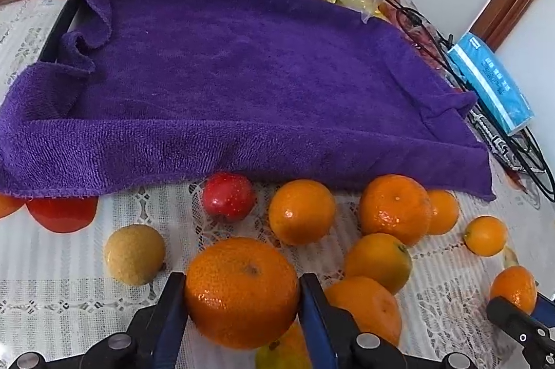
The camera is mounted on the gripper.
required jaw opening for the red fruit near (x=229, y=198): 1.0 inches.
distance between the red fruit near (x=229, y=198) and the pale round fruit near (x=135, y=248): 1.8 inches.
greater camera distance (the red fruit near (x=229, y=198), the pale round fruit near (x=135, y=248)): The red fruit.
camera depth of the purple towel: 7.6 inches.
